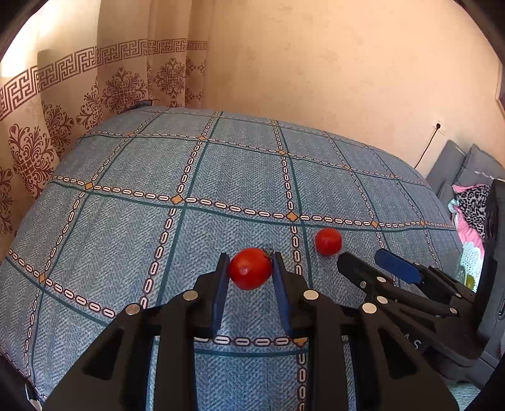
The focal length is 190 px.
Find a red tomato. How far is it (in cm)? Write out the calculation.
Position in the image: (250, 268)
Endpoints: (232, 280), (269, 257)
Apparent size = sqrt((269 - 232)**2 + (280 - 257)**2) = 44 px
Actual size ~ 2.6 cm
Depth = focal length * actual size / apparent size = 190 * 2.6 / 44 = 11.2 cm
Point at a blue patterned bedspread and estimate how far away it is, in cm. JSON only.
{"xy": [133, 227], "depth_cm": 16.4}
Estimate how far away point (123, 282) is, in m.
0.128
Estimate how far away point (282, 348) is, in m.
0.121
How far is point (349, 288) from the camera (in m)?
0.163
